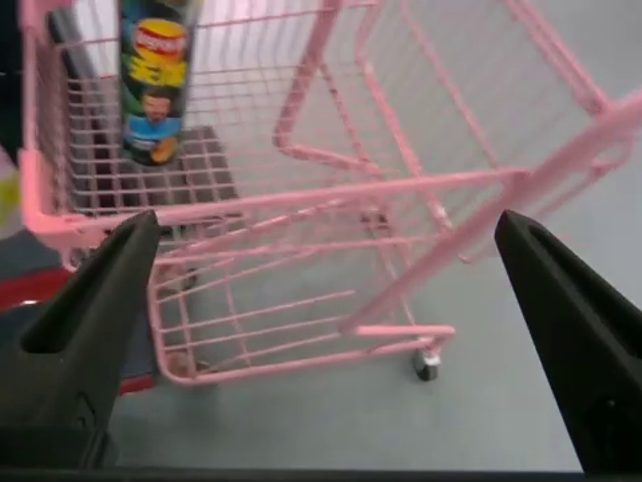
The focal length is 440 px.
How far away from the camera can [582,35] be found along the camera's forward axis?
187.2cm

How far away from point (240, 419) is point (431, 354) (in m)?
0.444

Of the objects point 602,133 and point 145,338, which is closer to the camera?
point 602,133

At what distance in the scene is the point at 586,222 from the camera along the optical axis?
4.385 feet

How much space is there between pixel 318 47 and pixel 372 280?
1.944 feet

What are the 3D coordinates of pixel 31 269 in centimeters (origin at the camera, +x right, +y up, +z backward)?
(-34.8, -3.5, -50.4)

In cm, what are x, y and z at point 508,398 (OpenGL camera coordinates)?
(43.0, -36.3, -104.2)

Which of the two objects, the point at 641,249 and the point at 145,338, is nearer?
the point at 145,338

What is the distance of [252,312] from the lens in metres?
1.002

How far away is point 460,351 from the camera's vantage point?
3.513 feet

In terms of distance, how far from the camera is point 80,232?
11.72 inches

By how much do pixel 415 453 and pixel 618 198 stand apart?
1014mm

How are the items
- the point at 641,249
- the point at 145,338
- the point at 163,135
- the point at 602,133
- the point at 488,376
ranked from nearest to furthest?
the point at 602,133 < the point at 163,135 < the point at 145,338 < the point at 488,376 < the point at 641,249

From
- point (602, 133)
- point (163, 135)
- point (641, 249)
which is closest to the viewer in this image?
point (602, 133)

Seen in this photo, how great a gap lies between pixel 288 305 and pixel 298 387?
7.14 inches

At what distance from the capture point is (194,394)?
93.1cm

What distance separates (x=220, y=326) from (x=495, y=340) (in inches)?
26.08

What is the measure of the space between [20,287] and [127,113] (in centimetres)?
26.8

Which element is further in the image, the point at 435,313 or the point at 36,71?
the point at 435,313

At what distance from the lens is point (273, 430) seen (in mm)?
928

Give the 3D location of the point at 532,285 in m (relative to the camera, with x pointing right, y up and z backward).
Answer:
(0.051, -0.011, -0.110)

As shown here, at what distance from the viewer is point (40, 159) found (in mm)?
335

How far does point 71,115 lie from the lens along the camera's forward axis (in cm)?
47.5
